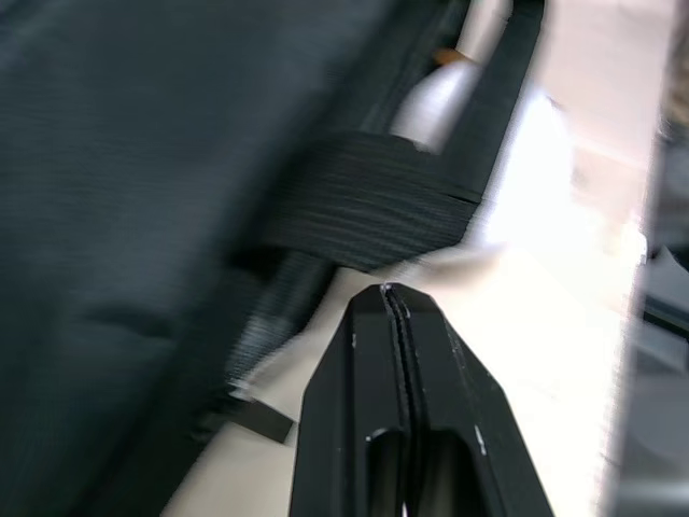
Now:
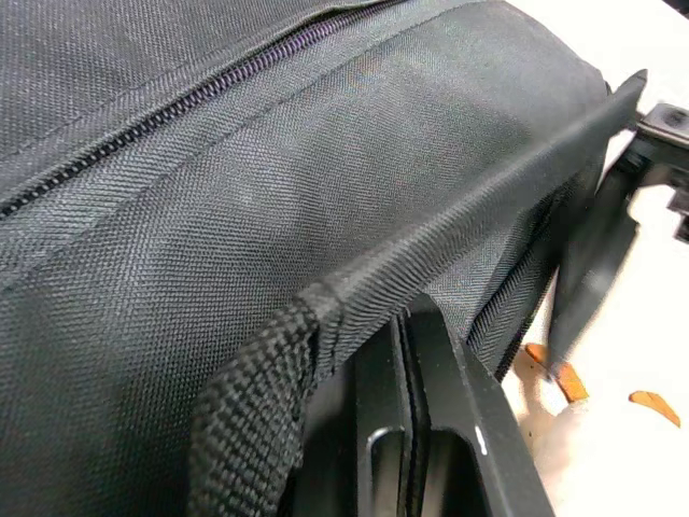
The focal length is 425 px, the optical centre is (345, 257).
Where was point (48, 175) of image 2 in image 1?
out of view
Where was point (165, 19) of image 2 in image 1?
out of view
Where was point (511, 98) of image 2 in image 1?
out of view
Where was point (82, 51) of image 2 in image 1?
out of view
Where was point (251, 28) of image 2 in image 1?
out of view
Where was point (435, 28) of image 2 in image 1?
out of view
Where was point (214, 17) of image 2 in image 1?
out of view
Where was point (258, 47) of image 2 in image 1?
out of view
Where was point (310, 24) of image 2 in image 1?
out of view
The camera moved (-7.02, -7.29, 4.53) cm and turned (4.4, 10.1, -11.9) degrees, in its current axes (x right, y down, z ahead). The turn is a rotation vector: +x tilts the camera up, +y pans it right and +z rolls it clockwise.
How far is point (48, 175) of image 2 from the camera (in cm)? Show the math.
Match in image 1: out of view, so can't triangulate
Depth by eye ≈ 7.8 cm
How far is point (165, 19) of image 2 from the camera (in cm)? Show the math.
Match in image 1: out of view, so can't triangulate
Depth by eye ≈ 10.7 cm
